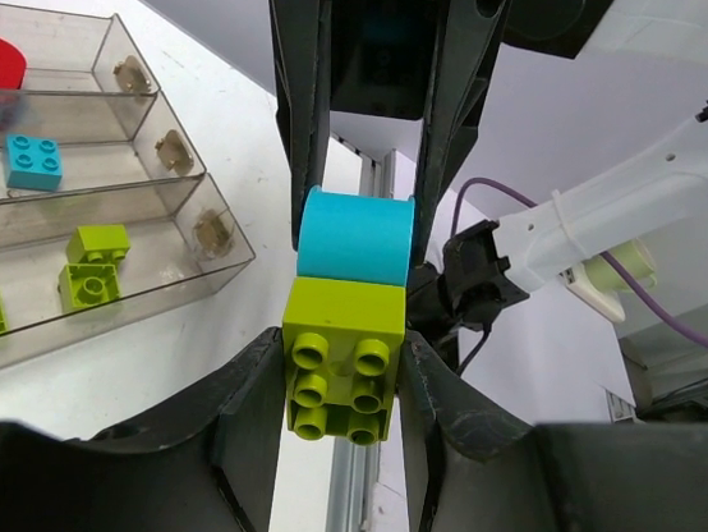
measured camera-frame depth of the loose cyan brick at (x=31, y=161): 35.6 centimeters.
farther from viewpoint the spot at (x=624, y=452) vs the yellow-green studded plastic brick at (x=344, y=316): The yellow-green studded plastic brick at (x=344, y=316).
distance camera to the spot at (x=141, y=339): 36.9 centimeters.
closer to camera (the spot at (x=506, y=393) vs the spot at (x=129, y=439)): The spot at (x=129, y=439).
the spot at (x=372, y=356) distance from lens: 13.3 centimeters.
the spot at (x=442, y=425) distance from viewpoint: 7.7 centimeters.
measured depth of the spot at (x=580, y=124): 70.2 centimeters.
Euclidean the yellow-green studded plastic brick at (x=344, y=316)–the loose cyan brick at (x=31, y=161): 32.9 centimeters.
